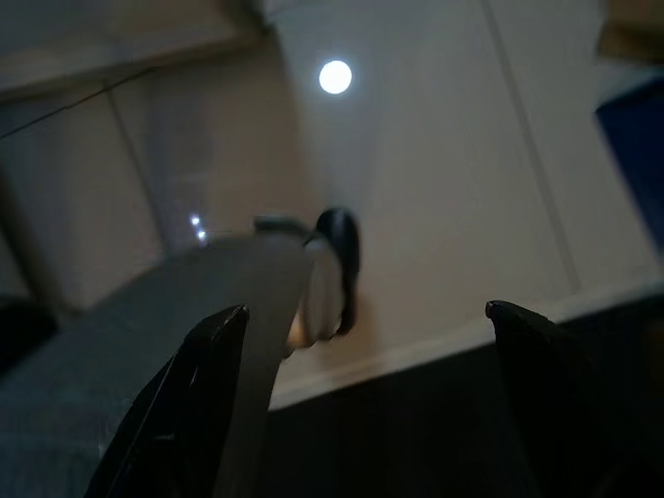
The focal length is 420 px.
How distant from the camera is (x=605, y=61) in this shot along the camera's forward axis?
0.641 meters

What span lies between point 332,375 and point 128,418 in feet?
2.181

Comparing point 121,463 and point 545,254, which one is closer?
point 121,463

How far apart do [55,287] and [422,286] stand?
0.662m

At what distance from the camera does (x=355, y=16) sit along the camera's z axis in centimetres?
66.0

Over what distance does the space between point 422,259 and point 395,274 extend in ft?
0.163

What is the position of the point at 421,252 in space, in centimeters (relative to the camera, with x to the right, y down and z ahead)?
(14.6, 1.4, 68.6)

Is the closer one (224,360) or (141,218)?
(224,360)

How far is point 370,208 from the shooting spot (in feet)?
2.251

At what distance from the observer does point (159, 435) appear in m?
0.069

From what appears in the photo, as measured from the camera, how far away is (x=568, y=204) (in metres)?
0.661

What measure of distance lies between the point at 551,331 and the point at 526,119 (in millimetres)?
660

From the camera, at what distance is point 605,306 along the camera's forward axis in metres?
0.665

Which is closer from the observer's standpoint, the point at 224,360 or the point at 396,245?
the point at 224,360

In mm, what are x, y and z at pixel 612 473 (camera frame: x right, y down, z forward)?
(43, 36, 65)

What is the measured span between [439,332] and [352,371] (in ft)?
0.525

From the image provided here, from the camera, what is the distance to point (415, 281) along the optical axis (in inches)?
27.14

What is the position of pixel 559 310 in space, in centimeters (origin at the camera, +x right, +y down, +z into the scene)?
(36.6, 10.8, 67.4)

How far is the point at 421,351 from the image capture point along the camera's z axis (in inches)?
27.21

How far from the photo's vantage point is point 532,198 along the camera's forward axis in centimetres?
66.6

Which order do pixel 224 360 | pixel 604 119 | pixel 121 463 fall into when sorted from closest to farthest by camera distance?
pixel 121 463 < pixel 224 360 < pixel 604 119

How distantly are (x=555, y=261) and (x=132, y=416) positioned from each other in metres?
0.713

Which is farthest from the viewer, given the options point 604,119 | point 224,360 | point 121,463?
point 604,119
